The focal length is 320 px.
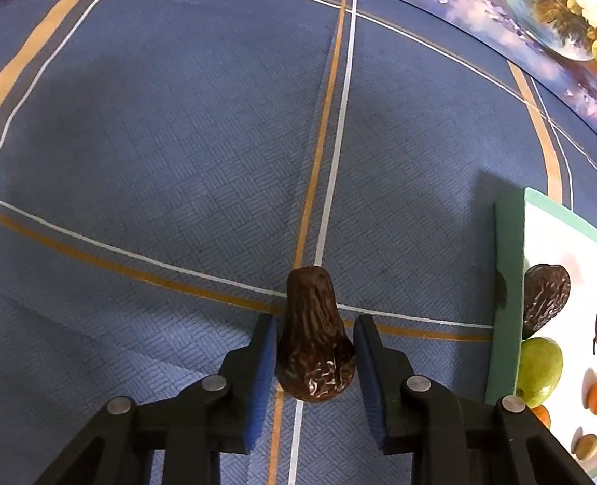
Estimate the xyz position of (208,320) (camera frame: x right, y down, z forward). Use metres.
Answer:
(-0.039, 0.034, 0.133)

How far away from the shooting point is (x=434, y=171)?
181 millimetres

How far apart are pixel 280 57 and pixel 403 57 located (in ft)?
0.32

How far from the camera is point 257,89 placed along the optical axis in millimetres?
165

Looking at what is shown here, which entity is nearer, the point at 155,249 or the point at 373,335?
the point at 373,335

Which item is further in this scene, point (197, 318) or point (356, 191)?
point (356, 191)

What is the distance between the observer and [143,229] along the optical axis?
13.4 cm

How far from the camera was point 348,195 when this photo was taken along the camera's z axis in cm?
16.3

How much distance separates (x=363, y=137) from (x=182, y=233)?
0.11 meters

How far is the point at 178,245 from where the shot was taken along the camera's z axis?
137 mm

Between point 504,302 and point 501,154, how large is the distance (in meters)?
0.12

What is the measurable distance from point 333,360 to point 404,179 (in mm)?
113

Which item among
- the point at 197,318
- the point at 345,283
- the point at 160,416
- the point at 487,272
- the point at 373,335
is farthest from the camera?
the point at 487,272

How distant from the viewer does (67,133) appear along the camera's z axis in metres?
0.13

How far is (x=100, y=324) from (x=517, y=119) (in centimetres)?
34.0

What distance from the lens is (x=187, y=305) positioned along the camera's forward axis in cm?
13.2

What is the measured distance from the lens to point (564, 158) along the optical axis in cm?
23.0

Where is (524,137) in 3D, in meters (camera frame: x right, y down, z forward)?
(0.198, -0.093, 0.217)

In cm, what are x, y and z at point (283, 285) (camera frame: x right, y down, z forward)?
(-0.7, 2.0, 14.5)

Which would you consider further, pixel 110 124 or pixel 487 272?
pixel 487 272

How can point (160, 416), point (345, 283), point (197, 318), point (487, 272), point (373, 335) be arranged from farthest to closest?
1. point (487, 272)
2. point (345, 283)
3. point (197, 318)
4. point (373, 335)
5. point (160, 416)

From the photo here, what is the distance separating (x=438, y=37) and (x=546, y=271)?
0.23 meters

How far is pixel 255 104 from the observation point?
16.3 cm
